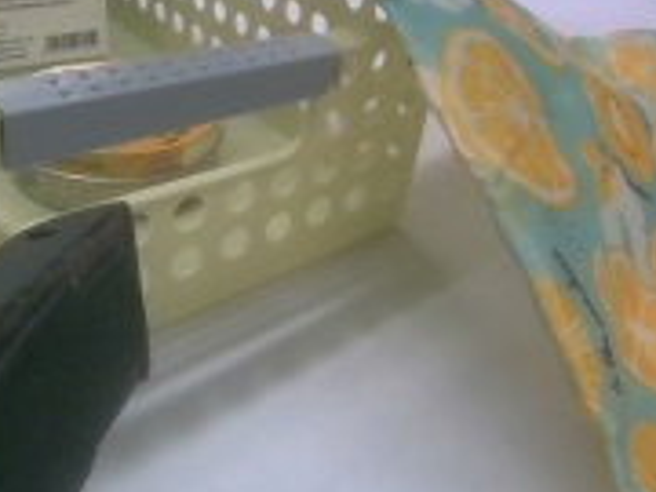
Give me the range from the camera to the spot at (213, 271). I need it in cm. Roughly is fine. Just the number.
22
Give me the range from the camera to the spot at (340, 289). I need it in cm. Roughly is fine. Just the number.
25
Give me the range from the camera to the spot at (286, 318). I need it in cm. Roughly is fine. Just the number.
24
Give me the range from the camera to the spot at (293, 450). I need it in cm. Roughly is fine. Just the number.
20
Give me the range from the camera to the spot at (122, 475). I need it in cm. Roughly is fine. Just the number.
19
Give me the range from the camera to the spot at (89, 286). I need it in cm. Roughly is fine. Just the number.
8
